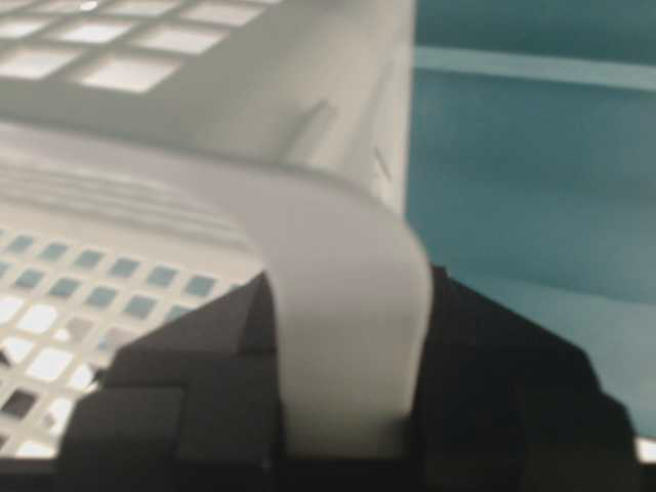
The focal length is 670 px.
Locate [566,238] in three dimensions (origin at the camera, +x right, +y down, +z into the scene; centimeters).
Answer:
(14.7, -1.0, 40.3)

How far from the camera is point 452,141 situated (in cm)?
39.0

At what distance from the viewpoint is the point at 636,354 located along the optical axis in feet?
1.449

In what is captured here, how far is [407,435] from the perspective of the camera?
9.3cm

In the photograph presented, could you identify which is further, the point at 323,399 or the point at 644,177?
the point at 644,177

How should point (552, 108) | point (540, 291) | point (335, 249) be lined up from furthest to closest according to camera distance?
point (540, 291) > point (552, 108) > point (335, 249)

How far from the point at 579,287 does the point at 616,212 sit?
0.062 metres

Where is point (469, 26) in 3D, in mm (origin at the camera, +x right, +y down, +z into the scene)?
(75, -117, 340)

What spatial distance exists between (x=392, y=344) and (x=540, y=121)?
1.006 ft

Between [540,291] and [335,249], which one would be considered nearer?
[335,249]

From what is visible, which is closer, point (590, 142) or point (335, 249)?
point (335, 249)

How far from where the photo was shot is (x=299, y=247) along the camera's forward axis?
0.264 feet

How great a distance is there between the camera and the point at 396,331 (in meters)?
0.085

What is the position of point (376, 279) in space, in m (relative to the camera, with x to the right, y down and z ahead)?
(0.006, 0.003, 0.082)

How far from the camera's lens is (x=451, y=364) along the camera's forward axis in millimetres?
98

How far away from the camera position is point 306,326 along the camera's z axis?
0.283ft

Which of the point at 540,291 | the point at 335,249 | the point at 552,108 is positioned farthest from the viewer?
the point at 540,291

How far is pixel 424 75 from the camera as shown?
37.1 centimetres

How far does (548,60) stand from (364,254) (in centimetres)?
29.6

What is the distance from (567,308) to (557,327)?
0.065ft

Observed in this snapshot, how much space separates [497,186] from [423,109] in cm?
6.4

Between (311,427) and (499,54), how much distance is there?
297 millimetres

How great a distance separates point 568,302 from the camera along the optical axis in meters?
0.433
